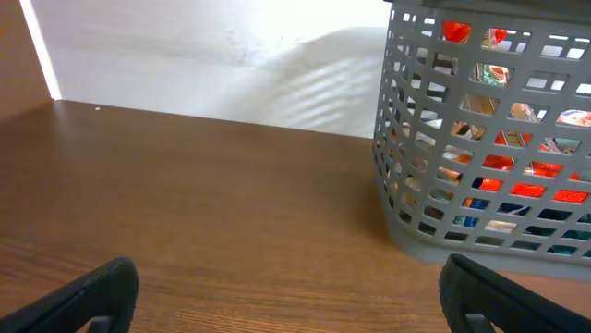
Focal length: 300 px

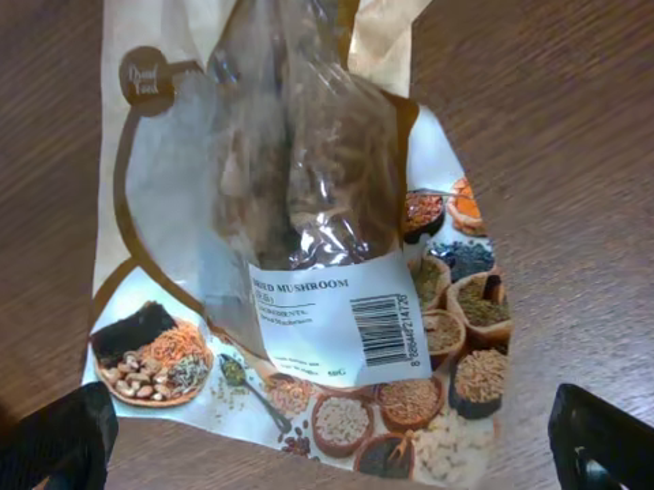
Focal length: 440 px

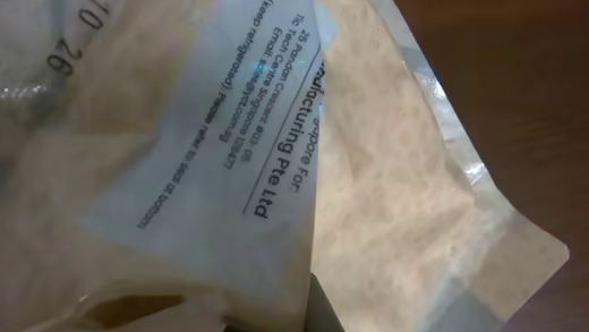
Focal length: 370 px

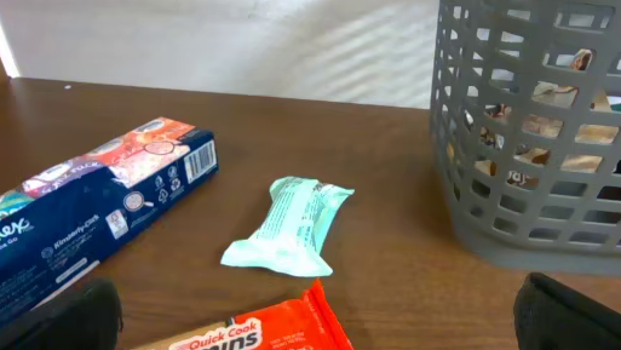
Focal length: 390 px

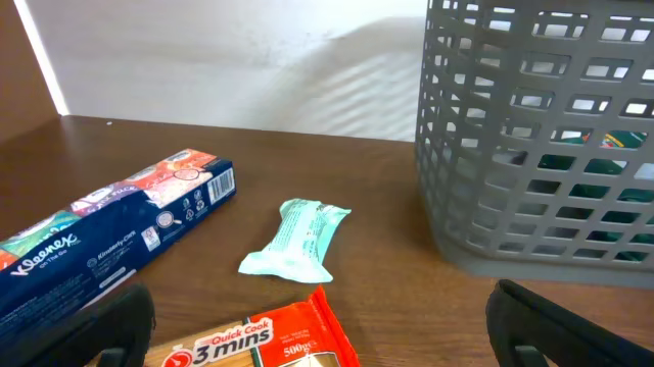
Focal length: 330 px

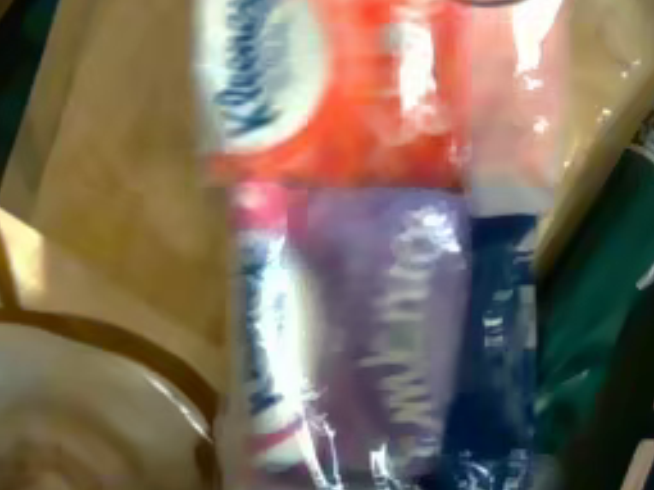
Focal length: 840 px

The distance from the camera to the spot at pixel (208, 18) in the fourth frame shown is 56.0 cm.
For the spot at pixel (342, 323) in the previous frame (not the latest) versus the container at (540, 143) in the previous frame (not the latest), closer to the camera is the container at (540, 143) in the previous frame (not the latest).
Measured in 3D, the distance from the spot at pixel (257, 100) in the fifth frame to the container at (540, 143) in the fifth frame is 46.7 cm.
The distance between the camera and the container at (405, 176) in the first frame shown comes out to 30.3 cm.
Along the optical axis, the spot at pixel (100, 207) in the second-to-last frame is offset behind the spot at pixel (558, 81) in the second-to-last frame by 9.1 cm.
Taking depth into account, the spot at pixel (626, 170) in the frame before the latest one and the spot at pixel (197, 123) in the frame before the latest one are 60.8 cm apart.
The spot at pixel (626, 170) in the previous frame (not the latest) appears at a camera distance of 23.5 cm.
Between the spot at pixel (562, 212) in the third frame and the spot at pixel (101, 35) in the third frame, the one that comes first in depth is the spot at pixel (101, 35) in the third frame.
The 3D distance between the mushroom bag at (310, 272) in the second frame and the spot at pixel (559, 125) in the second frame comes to 9.6 cm.
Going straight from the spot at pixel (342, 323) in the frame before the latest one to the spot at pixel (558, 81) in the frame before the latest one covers 23.7 cm.
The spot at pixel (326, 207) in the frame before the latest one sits 36.6 cm from the camera.
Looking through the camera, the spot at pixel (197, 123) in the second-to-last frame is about 62.2 cm away.
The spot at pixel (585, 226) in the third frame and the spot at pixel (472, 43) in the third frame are 15.0 cm apart.
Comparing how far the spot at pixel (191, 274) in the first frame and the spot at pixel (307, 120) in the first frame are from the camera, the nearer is the spot at pixel (191, 274) in the first frame.
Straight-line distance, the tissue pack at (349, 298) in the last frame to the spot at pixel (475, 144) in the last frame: 3.7 cm.
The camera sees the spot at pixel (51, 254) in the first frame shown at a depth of 29.7 cm.
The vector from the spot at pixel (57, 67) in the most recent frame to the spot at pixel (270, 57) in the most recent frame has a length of 10.2 cm.
